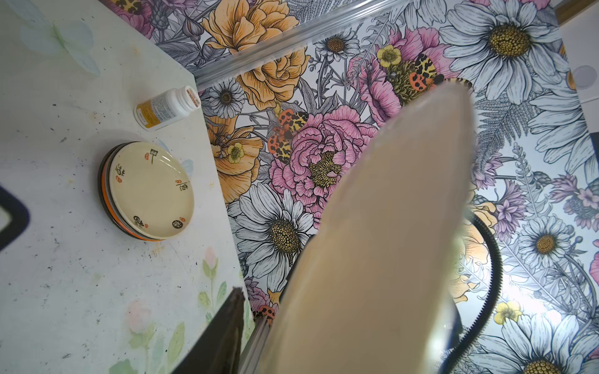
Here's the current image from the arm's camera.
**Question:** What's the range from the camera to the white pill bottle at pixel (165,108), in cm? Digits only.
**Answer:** 36.7

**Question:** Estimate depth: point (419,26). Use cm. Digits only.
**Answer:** 57.0

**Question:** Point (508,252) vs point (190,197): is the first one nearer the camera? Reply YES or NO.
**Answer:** NO

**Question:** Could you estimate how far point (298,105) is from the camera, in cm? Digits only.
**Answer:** 63.3

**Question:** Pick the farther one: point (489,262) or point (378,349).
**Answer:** point (489,262)

